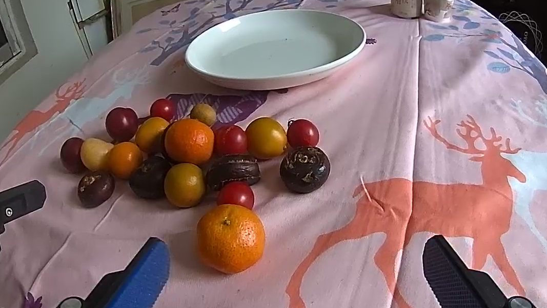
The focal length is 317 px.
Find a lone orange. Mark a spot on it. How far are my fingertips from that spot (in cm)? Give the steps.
Where the fingertips would meet: pixel (299, 238), depth ~ 12.9 cm
Lone orange: pixel (232, 237), depth ~ 18.4 cm
Forward = object depth - fingertip depth = 18.4 - 12.9 = 5.5 cm
Right of the fingertips ~ -4.1 cm
Down from the fingertips ~ 1.6 cm
Total distance = sqrt(forward**2 + right**2 + down**2) = sqrt(5.5**2 + (-4.1)**2 + 1.6**2) = 7.0 cm
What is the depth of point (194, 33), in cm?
58.0
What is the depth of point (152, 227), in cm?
23.4
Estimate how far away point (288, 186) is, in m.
0.250
